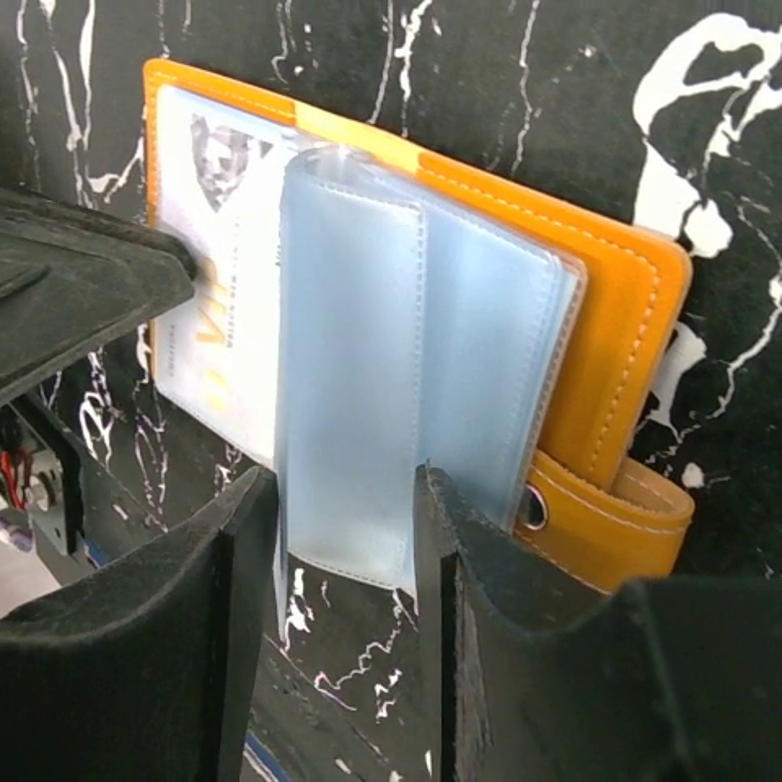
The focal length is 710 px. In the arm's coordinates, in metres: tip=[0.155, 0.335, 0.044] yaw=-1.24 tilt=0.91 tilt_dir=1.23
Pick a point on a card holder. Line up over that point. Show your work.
Card holder: at (426, 297)
Spot straight below the gripper: (368, 469)
Offset right in the picture ≈ 0.015 m
Offset up in the picture ≈ 0.039 m
Picture right, in the arm's axes = (cos(yaw), sin(yaw)) = (cos(-1.24), sin(-1.24)) = (0.325, -0.946)
Picture up, in the arm's axes = (-sin(yaw), cos(yaw)) = (0.946, 0.325)
Move = offset right * picture right + offset up * picture up = 0.015 * (0.325, -0.946) + 0.039 * (0.946, 0.325) = (0.042, -0.002) m
New position = tip + move = (0.155, 0.335) + (0.042, -0.002) = (0.197, 0.333) m
Length of the move = sqrt(0.042^2 + (-0.002)^2) = 0.042 m
Lined up already (within 0.02 m)? 0.042 >= 0.02, so no
